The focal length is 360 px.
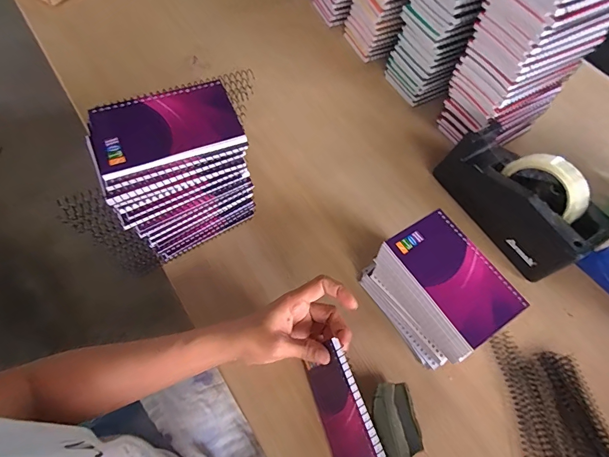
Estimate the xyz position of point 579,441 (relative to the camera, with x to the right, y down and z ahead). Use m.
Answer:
(0.296, 0.229, 0.404)

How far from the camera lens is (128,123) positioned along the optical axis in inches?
13.12

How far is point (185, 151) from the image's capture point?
1.057ft

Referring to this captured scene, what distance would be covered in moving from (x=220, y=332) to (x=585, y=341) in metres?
0.452

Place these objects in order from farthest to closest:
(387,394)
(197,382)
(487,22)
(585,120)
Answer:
1. (585,120)
2. (197,382)
3. (487,22)
4. (387,394)

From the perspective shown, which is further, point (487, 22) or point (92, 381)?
point (487, 22)

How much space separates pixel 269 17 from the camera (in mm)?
739

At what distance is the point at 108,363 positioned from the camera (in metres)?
0.352

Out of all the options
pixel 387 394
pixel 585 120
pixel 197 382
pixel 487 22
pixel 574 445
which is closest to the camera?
pixel 387 394

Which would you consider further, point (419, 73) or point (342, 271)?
point (419, 73)

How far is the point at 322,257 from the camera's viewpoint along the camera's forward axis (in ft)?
1.588

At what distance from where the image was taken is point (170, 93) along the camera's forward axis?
1.155ft

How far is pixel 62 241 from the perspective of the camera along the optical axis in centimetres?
165.6

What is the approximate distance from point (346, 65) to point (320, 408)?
0.569m

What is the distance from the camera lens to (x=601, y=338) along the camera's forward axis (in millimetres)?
475

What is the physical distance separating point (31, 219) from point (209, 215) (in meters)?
1.719

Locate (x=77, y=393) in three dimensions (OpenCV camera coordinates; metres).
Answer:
(-0.217, 0.158, 0.338)

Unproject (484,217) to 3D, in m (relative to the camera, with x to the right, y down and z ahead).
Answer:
(0.248, -0.016, 0.512)

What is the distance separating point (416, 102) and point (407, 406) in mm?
475

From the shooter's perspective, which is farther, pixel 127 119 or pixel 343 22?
pixel 343 22

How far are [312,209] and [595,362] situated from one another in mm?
402

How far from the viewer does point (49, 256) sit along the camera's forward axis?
1.632m

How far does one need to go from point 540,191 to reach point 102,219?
48.9cm
